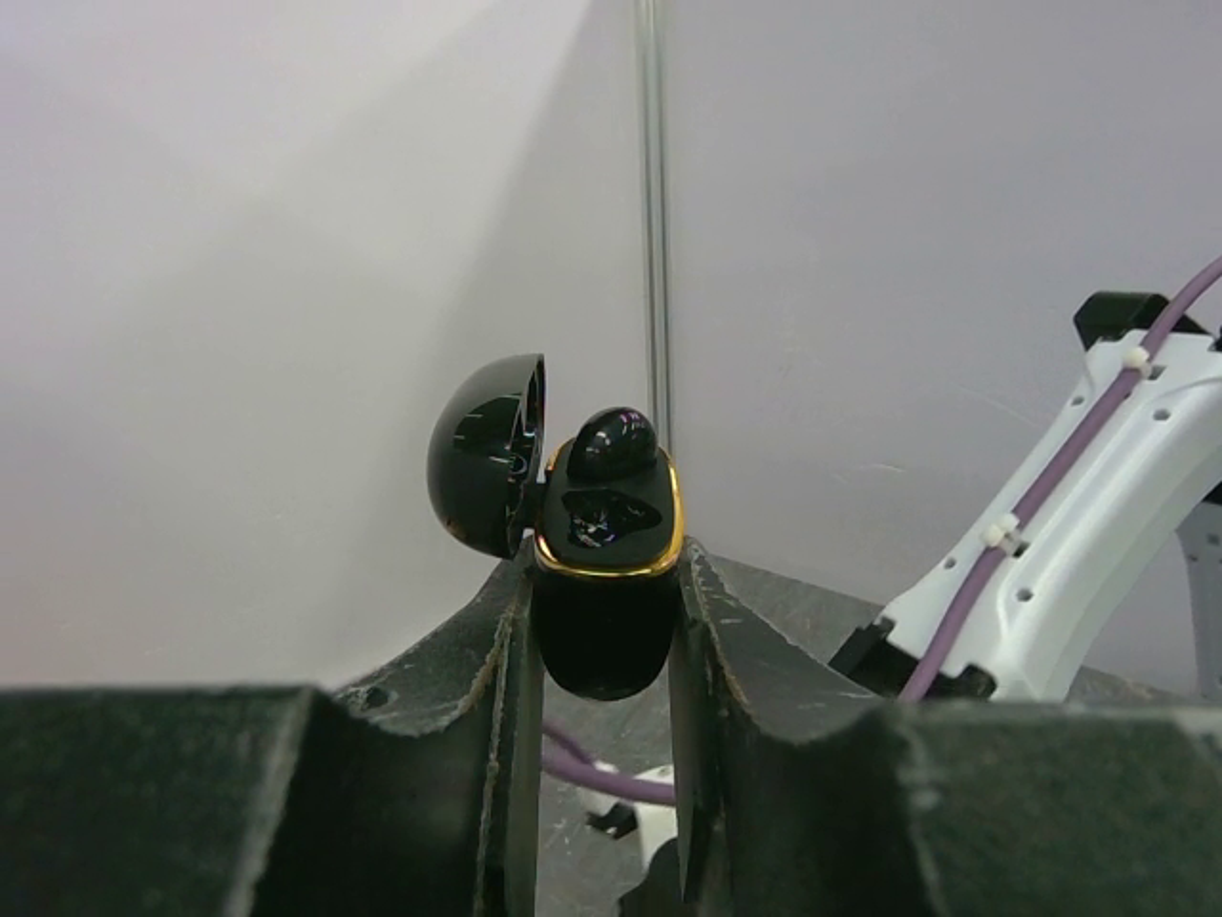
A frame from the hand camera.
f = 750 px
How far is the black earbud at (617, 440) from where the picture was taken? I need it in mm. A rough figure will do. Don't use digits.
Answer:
one hundred twenty-eight millimetres
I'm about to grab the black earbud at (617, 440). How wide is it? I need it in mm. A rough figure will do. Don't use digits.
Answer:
fifteen millimetres
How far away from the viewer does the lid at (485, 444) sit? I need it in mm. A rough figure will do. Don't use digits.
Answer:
one hundred nine millimetres
